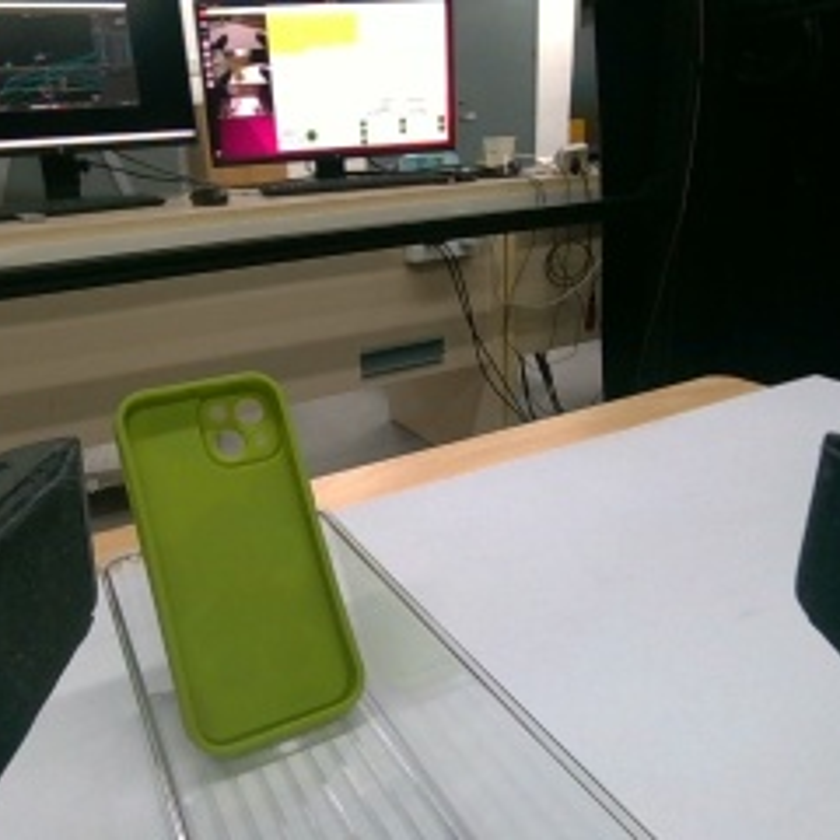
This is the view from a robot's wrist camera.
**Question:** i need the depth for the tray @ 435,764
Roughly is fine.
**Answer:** 0.30 metres

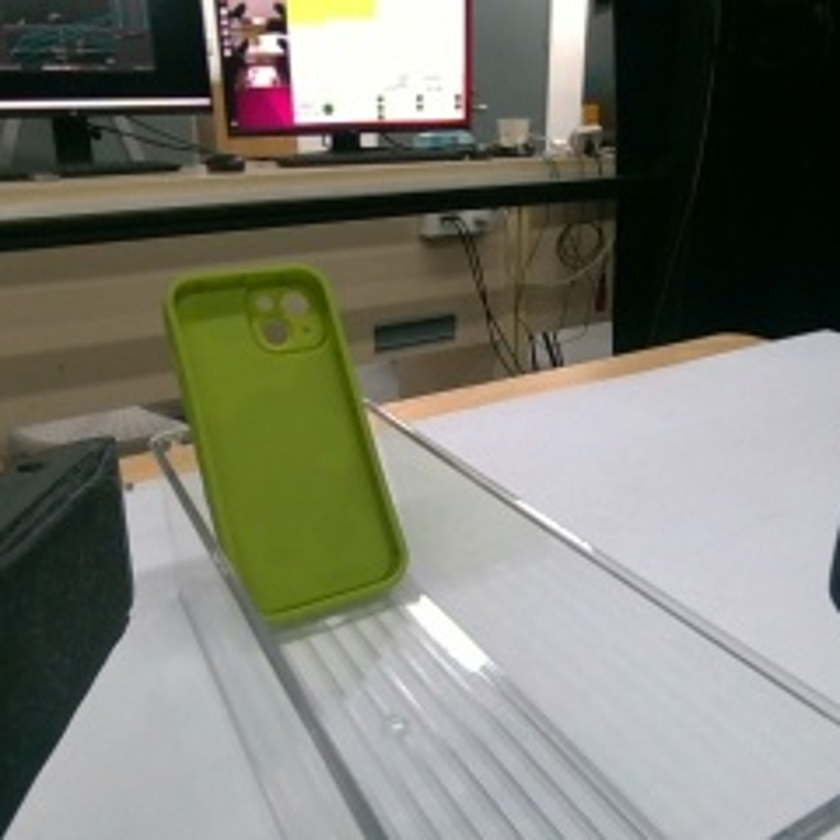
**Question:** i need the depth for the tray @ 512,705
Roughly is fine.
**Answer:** 0.26 metres

